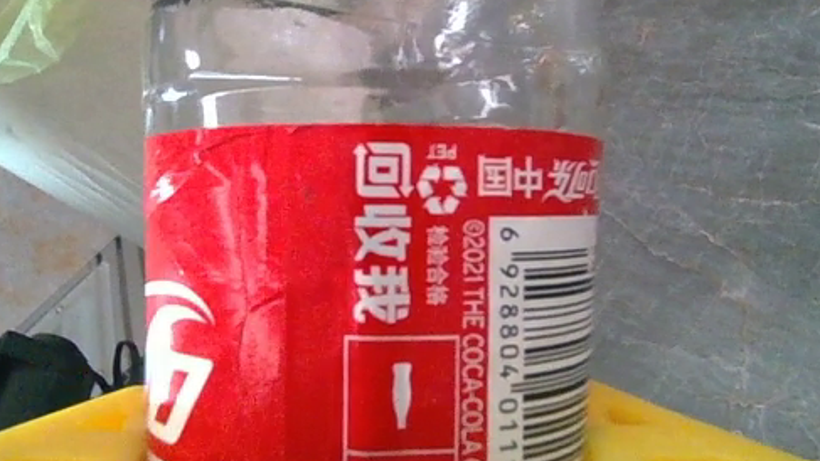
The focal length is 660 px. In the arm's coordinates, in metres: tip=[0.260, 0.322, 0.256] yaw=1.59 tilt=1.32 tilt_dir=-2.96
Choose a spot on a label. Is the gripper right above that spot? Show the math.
Label: at (376, 347)
Going straight down, the gripper lands at: (368, 418)
Offset right in the image ~ 0.020 m
Offset up in the image ~ -0.010 m (as if seen from straight overhead; perspective puts the point's pixel above the landing spot)
Image right, in the arm's axes = (cos(yaw), sin(yaw)) = (cos(1.59), sin(1.59)) = (-0.019, 1.000)
Image up, in the arm's axes = (-sin(yaw), cos(yaw)) = (-1.000, -0.019)
Move = offset right * image right + offset up * image up = 0.020 * (-0.019, 1.000) + (-0.010) * (-1.000, -0.019) = (0.010, 0.020) m
Target = tip + move = (0.260, 0.322) + (0.010, 0.020) = (0.270, 0.342) m
Distance to move = sqrt(0.010**2 + 0.020**2) = 0.022 m
Lined up (within 0.02 m)? 0.022 >= 0.02, so no
